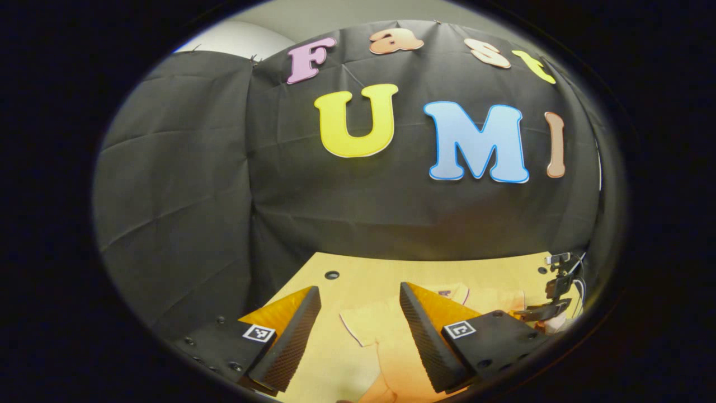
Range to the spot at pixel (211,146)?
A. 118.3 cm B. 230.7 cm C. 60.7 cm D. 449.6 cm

C

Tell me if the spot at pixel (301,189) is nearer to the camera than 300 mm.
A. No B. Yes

A

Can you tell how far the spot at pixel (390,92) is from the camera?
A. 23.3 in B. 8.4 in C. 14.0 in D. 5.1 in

A

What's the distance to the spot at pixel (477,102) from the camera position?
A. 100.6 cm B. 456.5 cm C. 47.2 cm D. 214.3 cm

C

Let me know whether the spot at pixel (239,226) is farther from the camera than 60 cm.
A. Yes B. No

A

